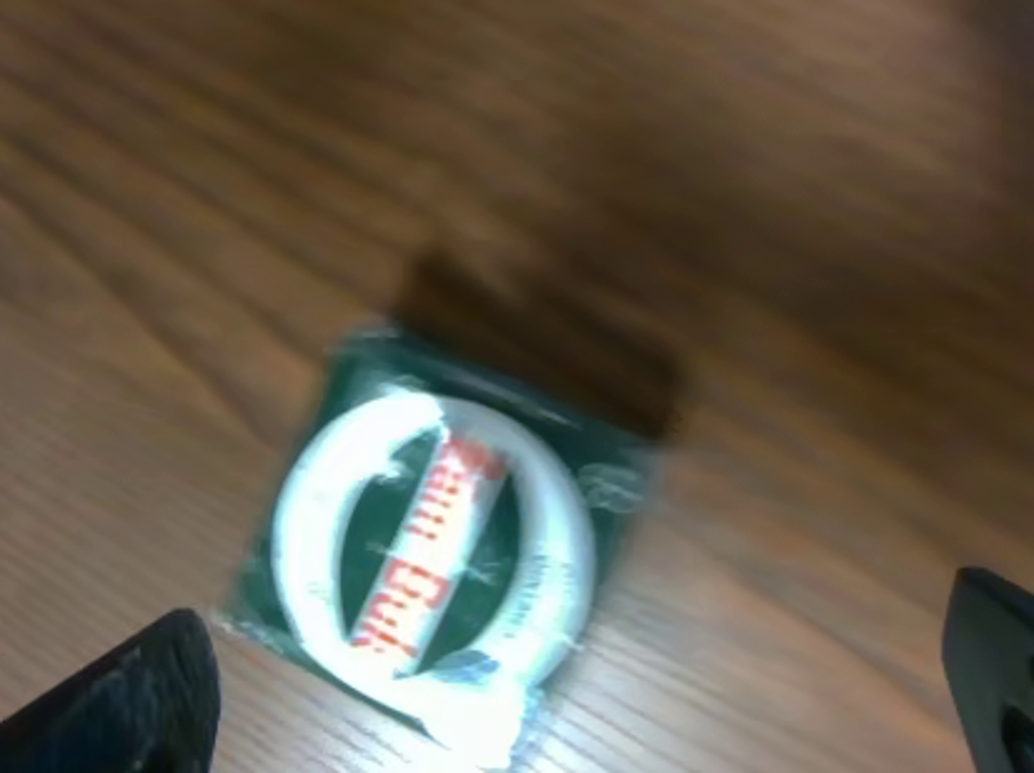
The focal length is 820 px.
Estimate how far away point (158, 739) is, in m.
0.075
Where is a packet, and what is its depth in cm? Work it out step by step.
Pixel: (466, 491)
Endpoints: (367, 699), (509, 379)
Apparent size = sqrt((509 - 367)^2 + (699 - 379)^2) = 350 px
True size ≈ 6.2 cm
Distance = focal length * true size / apparent size = 820 * 6.2 / 350 = 14.5 cm
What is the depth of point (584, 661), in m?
0.163
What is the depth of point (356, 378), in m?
0.146
